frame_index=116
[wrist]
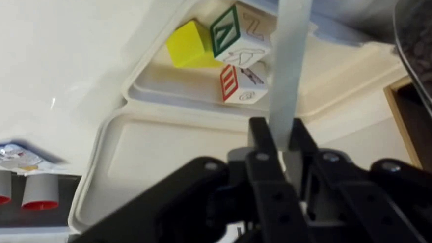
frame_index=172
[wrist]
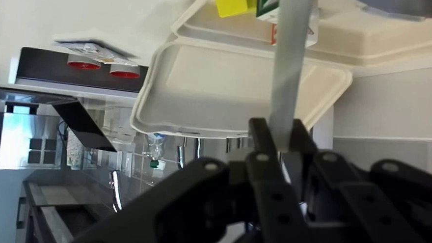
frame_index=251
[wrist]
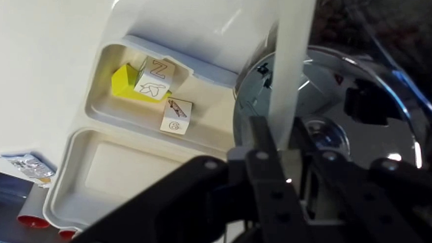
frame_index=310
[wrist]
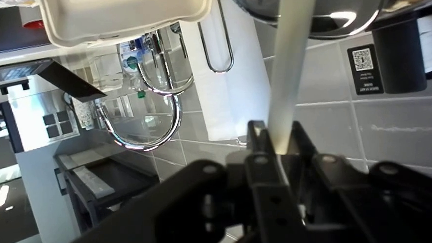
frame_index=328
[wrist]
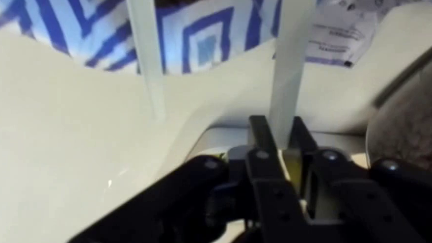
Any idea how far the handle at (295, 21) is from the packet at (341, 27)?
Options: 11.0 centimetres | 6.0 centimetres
11.0 centimetres
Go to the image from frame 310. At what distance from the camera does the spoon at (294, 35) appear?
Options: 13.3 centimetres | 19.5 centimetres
13.3 centimetres
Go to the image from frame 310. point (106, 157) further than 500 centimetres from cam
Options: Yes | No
No
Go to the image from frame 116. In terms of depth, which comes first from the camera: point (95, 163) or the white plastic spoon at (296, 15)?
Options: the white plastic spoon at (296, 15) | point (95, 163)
the white plastic spoon at (296, 15)
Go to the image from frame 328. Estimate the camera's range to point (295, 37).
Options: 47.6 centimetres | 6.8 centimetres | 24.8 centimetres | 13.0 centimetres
13.0 centimetres
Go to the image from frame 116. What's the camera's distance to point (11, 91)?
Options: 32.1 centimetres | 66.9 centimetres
32.1 centimetres
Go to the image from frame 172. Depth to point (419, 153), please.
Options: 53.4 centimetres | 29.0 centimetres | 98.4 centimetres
53.4 centimetres
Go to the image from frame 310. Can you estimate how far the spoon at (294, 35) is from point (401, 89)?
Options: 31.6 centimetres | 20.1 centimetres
31.6 centimetres
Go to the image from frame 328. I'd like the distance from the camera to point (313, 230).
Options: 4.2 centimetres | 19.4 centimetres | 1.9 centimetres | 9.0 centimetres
9.0 centimetres
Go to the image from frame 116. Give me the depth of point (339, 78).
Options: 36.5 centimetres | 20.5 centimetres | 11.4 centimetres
36.5 centimetres
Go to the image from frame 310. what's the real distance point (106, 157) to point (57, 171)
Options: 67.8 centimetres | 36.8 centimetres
67.8 centimetres
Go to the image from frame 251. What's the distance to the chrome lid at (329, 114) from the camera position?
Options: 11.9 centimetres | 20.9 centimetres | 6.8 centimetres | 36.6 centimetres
20.9 centimetres
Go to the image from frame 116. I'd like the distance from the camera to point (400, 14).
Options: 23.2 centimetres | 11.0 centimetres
23.2 centimetres
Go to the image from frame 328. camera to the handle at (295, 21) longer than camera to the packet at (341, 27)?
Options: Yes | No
No
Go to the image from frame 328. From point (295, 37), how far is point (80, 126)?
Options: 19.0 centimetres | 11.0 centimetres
19.0 centimetres
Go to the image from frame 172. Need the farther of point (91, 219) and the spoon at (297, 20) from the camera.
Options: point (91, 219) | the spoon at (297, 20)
point (91, 219)
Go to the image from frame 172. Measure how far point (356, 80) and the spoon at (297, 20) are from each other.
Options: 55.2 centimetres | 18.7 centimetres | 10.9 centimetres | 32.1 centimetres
55.2 centimetres
